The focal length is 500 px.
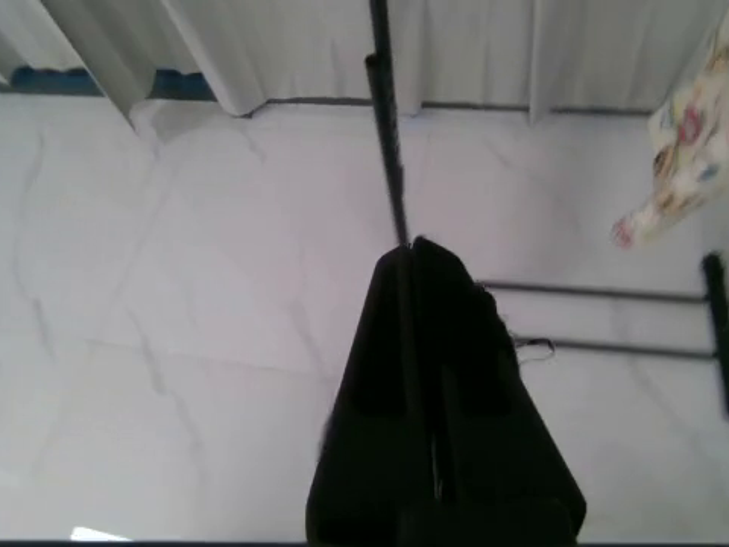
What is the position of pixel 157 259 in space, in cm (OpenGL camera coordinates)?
(-58.2, 4.0, -139.6)

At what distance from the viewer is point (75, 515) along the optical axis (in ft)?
3.58

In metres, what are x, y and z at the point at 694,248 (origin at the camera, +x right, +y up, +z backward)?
(0.834, 0.063, -1.224)

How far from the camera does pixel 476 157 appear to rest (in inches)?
57.26

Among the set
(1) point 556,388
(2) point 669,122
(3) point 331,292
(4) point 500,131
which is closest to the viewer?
(2) point 669,122

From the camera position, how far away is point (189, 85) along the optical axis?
1640 mm

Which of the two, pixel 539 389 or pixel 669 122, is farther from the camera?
pixel 539 389

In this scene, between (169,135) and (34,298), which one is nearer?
(34,298)

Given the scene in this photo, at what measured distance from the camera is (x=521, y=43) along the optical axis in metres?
1.30

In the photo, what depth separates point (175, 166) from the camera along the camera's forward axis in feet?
5.05

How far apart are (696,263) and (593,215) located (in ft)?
0.89

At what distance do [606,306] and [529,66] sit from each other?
0.69m

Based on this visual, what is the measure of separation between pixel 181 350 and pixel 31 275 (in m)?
0.55

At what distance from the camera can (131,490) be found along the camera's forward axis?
1112 millimetres

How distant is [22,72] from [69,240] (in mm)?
828

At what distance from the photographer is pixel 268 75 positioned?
1.49 m

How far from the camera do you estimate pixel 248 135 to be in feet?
5.14

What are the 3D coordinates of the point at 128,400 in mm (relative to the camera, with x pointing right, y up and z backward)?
(-580, -313, -1217)

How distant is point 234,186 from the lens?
1.49m

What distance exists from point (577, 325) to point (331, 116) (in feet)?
3.19

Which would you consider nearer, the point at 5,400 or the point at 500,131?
the point at 5,400

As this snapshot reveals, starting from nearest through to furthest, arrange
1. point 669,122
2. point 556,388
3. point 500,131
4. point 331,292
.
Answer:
1. point 669,122
2. point 556,388
3. point 331,292
4. point 500,131

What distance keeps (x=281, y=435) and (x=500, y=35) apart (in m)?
1.15
